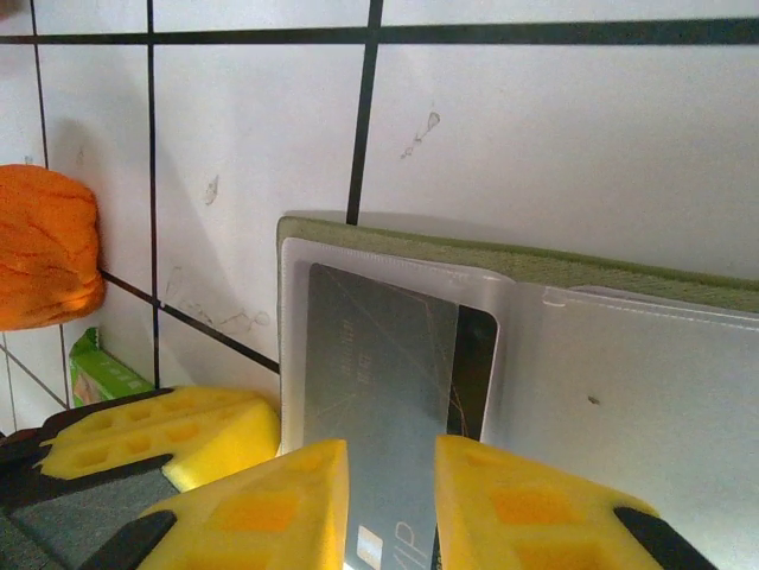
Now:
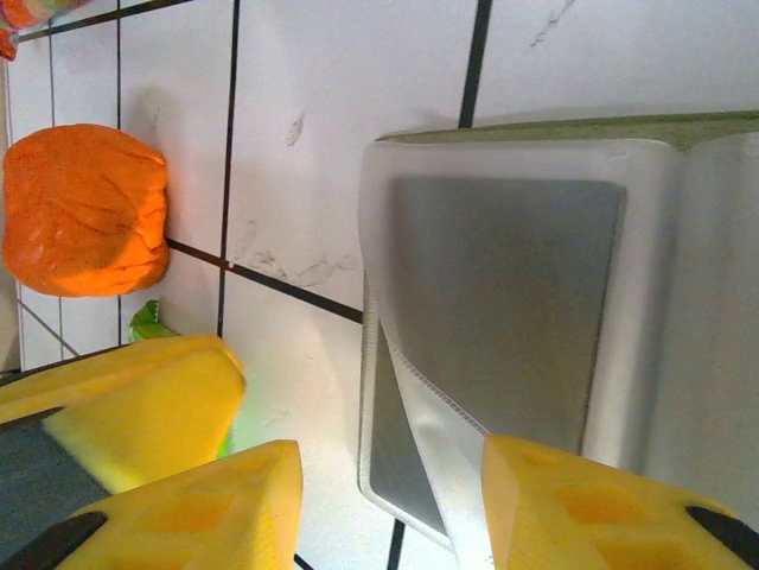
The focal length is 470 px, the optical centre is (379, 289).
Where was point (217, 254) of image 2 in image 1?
[149, 293]
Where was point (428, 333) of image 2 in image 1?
[324, 399]
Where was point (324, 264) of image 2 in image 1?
[243, 316]
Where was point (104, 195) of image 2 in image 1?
[32, 240]
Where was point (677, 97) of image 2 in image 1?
[510, 226]
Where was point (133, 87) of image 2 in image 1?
[56, 117]
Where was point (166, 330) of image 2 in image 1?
[107, 356]
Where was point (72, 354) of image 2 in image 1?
[19, 365]
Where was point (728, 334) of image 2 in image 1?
[533, 433]
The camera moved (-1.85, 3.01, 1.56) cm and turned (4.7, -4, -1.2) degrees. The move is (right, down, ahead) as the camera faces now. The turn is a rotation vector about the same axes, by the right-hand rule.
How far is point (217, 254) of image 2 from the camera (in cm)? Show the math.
Same point in image 1: (149, 293)
Lens distortion: small
Without the rotation = (149, 293) rotated by (-4.7, 4, 1.2) degrees = (187, 327)
Disparity in y = 327 - 254 = 73 px
Pixels from centre = 327 - 289 = 38 px
Depth = (focal length × move down - pixels from centre × move ahead) / disparity = (470 × 3.01 - 38 × 1.56) / 73 = (1414.7 - 59.28) / 73 = 1355.42 / 73 = 18.6 cm
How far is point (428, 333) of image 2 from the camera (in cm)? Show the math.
Same point in image 1: (324, 399)
Lens distortion: small
Without the rotation = (324, 399) rotated by (-4.7, 4, 1.2) degrees = (353, 439)
Disparity in y = 439 - 333 = 106 px
Pixels from centre = 439 - 289 = 150 px
Depth = (focal length × move down - pixels from centre × move ahead) / disparity = (470 × 3.01 - 150 × 1.56) / 106 = (1414.7 - 234) / 106 = 1180.7 / 106 = 11.1 cm
